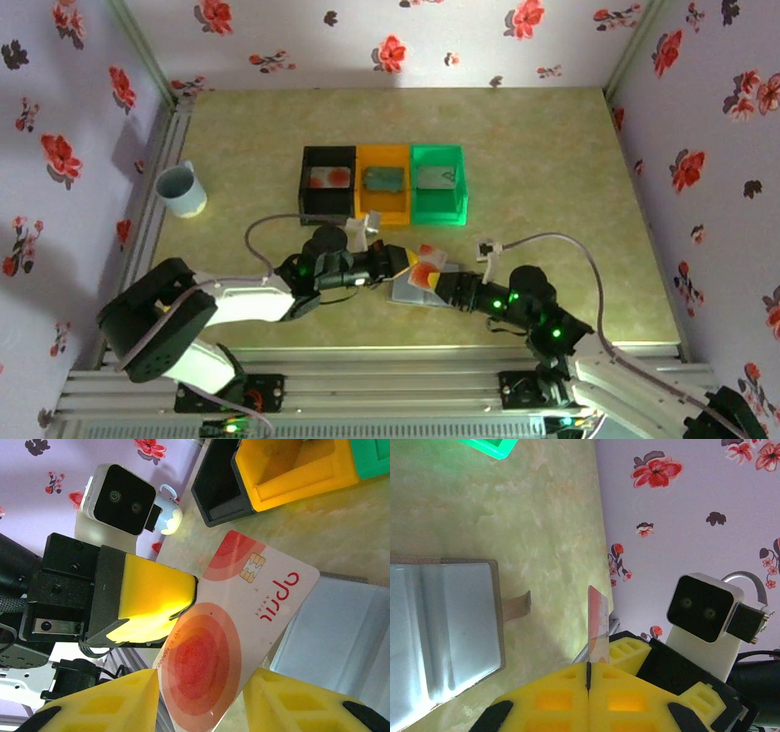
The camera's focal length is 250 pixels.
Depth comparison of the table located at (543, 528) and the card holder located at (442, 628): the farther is the table.
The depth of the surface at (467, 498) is 21 centimeters.
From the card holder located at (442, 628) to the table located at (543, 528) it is 19 centimeters.
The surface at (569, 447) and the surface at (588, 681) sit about 45 centimeters from each other.
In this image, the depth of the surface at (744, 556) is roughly 57 centimeters.
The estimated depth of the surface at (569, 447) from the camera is 43 centimeters.
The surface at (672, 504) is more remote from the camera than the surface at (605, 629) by 45 centimeters.
